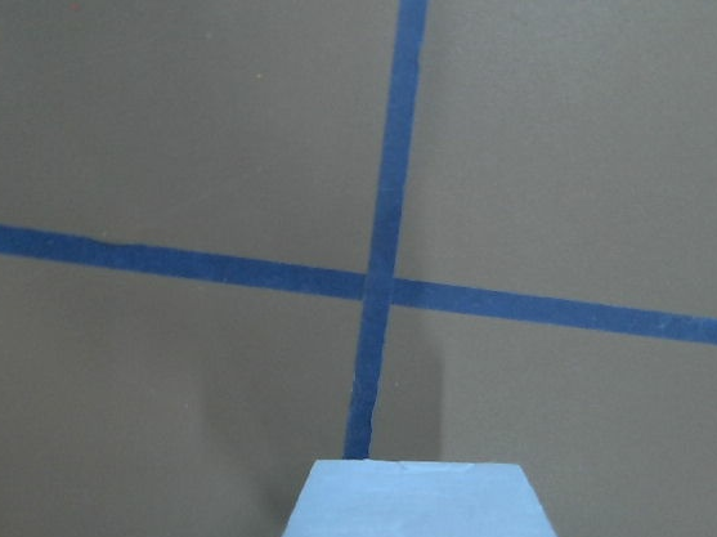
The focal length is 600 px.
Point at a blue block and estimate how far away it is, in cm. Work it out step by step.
Location: (377, 529)
Endpoints: (286, 528), (551, 528)
Span in the image = 551 - 286 = 265 px
Actual span ~ 5.9 cm
Distance from the camera = focal length * actual span / span in the image = 600 * 5.9 / 265 = 13.4 cm
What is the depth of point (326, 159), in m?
0.211
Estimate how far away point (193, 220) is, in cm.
21.0
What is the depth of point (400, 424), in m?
0.221
